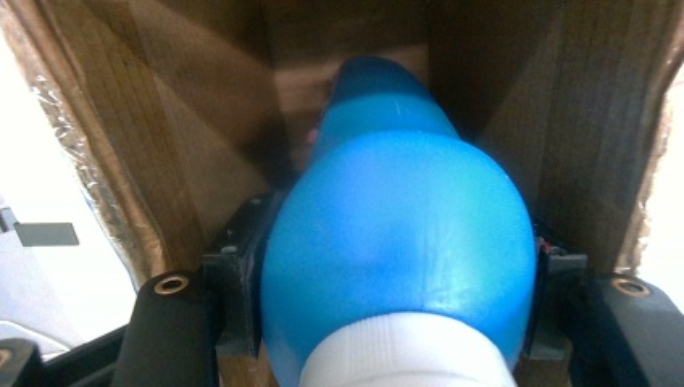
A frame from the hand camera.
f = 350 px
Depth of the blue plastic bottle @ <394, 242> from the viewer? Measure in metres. 0.061 metres.
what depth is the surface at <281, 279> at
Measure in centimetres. 6.8 centimetres.
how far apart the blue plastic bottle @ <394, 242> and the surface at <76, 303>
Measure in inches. 14.5 inches.
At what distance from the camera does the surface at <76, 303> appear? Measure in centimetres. 31.4 centimetres.
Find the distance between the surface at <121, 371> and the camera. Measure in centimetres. 5.1 centimetres.
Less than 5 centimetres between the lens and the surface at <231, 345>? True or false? False.
